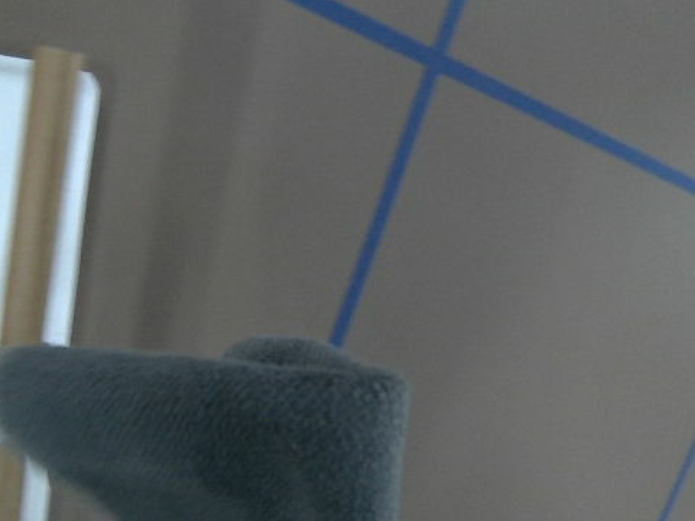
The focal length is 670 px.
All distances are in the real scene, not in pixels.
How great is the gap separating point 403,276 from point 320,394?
0.275m

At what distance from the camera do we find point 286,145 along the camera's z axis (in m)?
0.347

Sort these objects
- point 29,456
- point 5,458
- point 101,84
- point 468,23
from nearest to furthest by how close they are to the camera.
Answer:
point 29,456 < point 5,458 < point 101,84 < point 468,23

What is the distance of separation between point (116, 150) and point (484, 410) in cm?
29.9

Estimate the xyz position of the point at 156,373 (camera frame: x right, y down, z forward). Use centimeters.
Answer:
(-4.2, 2.5, 14.4)

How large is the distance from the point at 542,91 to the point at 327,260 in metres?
0.173

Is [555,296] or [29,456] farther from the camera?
[555,296]

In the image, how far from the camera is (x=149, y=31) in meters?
0.301

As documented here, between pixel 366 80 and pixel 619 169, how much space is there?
8.24 inches

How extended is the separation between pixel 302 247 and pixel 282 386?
233mm

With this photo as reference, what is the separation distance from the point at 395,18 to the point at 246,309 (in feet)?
0.571

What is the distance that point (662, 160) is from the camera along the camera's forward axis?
49.2cm

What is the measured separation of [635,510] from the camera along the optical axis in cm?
58.3

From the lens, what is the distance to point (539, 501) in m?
0.517

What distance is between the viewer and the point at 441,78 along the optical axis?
1.261ft

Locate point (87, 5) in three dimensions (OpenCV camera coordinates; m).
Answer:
(-0.112, -0.111, 0.286)

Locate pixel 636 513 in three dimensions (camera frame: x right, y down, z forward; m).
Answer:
(0.246, 0.216, 0.585)

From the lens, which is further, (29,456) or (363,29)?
(363,29)

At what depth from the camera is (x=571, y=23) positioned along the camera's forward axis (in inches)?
16.58

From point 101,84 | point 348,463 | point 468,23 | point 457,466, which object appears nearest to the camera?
point 348,463

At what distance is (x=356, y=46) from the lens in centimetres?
35.4

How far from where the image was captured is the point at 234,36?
32.1 centimetres

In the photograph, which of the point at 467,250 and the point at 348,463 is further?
the point at 467,250
